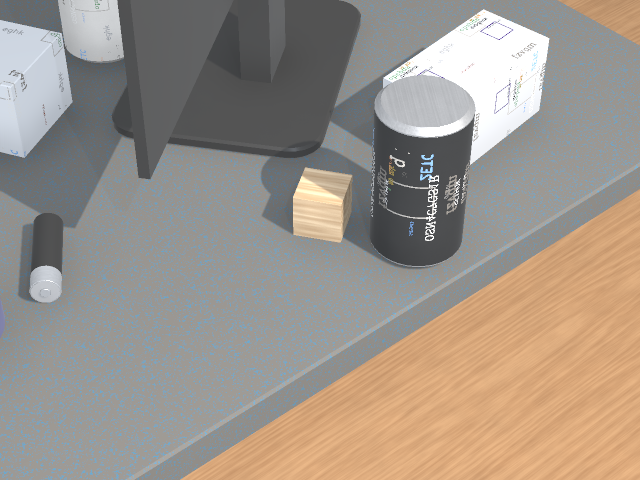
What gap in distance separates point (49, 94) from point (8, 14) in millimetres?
175

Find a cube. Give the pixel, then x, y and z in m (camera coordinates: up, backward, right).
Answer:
(322, 204), at (0.025, -0.899, 0.002)

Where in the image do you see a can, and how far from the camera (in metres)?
(420,169), 0.836 metres

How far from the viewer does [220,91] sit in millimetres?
1038

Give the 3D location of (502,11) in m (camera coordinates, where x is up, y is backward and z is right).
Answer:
(0.203, -1.145, 0.162)

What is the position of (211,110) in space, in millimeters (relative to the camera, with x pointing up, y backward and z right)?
(102, -1019, -86)

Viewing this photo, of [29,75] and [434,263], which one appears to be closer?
[434,263]

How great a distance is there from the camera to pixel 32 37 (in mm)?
993

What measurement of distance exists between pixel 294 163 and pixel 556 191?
199 mm

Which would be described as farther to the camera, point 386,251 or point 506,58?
point 506,58

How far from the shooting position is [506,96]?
38.48 inches

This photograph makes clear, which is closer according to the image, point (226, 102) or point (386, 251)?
point (386, 251)

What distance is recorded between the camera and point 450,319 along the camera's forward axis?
199.6cm

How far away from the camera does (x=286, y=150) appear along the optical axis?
38.72 inches

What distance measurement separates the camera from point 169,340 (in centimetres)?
84.8

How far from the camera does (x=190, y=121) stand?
39.68 inches

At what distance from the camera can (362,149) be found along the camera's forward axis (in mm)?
998

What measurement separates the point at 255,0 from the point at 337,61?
0.342ft

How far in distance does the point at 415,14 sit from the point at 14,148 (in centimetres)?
37.8
